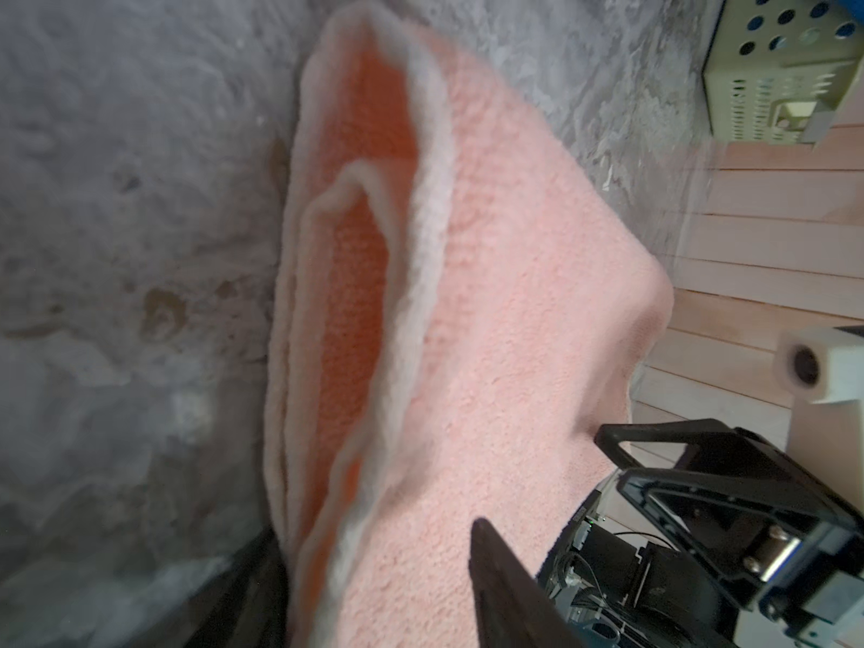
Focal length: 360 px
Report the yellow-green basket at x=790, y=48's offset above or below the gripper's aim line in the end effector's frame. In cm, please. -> 14.0 centimetres up.
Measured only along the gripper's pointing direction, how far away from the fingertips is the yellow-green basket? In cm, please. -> Around 24.6 centimetres.
